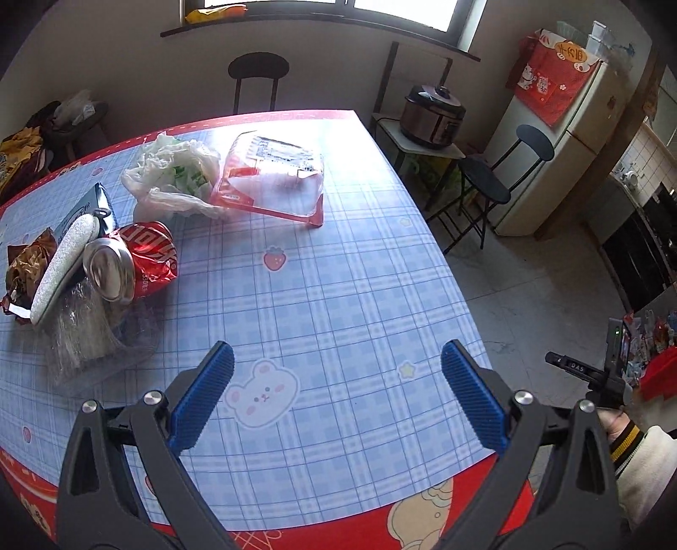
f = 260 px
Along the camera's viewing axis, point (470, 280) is 49.3 inches out.
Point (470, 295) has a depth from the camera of 47.3 inches.
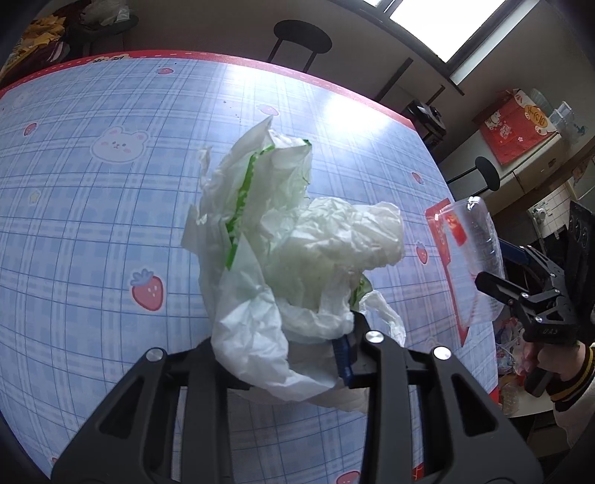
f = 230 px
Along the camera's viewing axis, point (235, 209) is 3.0 inches out.
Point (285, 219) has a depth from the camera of 3.4 inches.
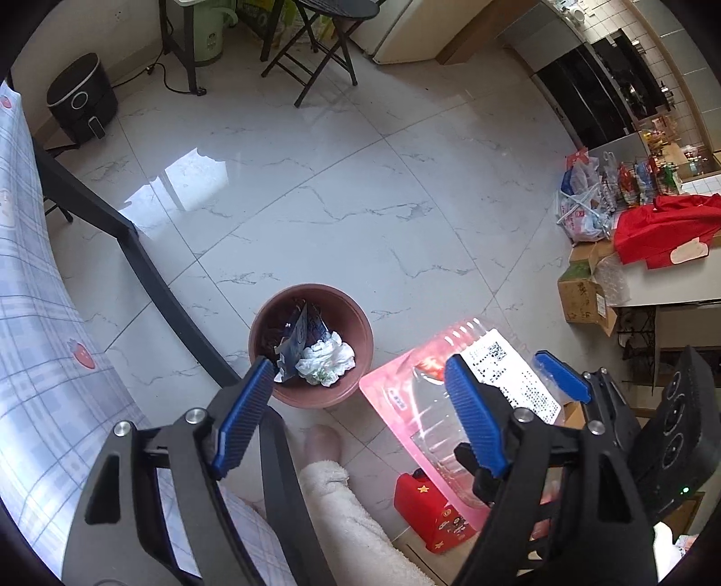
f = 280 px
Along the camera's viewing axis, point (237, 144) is 29.6 inches out.
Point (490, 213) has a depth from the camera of 45.3 inches.
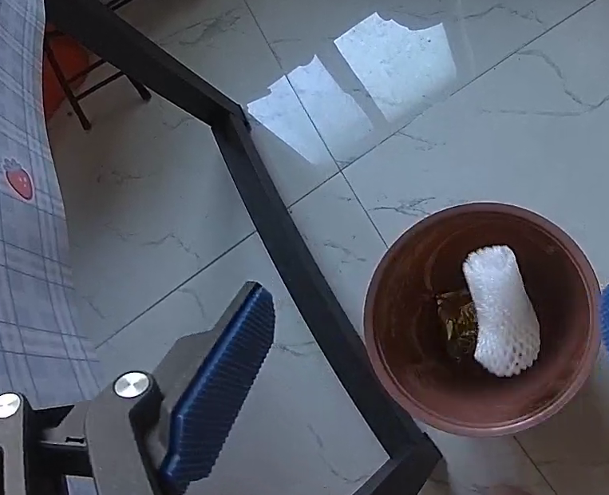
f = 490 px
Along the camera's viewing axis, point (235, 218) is 37.4 inches out.
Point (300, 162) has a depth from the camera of 35.8 inches.
